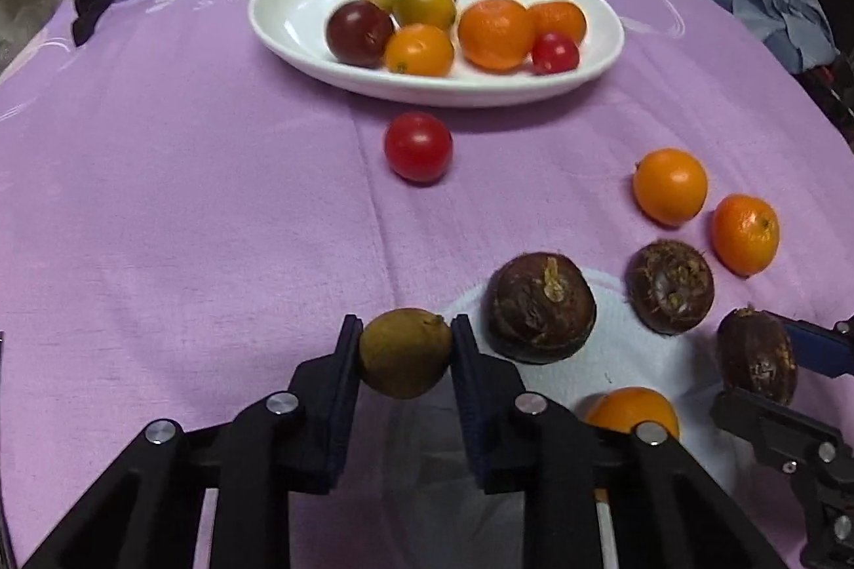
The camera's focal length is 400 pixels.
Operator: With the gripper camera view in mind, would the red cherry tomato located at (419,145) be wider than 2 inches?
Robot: no
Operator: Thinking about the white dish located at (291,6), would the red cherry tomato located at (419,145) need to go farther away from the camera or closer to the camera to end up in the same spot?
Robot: farther
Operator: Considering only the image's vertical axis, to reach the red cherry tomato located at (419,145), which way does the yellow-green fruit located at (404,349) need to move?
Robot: up
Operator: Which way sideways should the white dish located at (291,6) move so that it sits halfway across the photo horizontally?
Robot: right
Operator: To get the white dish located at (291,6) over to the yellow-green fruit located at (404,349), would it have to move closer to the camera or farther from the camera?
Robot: closer
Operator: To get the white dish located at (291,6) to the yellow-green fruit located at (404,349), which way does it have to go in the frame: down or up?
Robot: down
